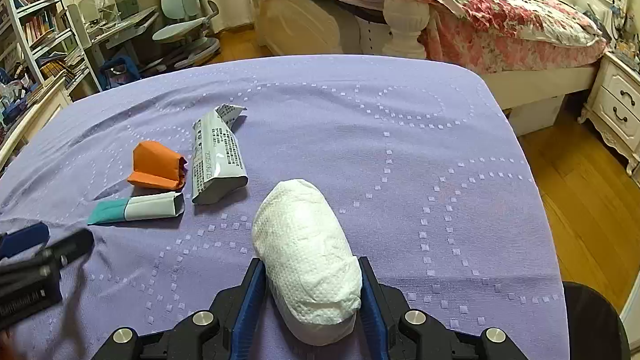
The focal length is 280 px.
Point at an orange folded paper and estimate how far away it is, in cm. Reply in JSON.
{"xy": [156, 167], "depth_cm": 17.1}
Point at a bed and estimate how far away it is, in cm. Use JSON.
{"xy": [466, 9], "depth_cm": 40.1}
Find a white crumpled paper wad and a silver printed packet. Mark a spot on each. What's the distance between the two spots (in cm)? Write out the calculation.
White crumpled paper wad: pixel (305, 241), depth ≈ 9.9 cm
Silver printed packet: pixel (218, 161), depth ≈ 15.5 cm
Difference in the image plane ≈ 6.5 cm
Depth difference = 15.5 - 9.9 = 5.6 cm
Total distance = sqrt(difference in the image plane^2 + depth difference^2) = sqrt(6.5^2 + 5.6^2) = 8.6 cm
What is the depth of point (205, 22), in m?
1.704
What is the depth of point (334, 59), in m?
0.269
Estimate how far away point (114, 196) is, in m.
0.178
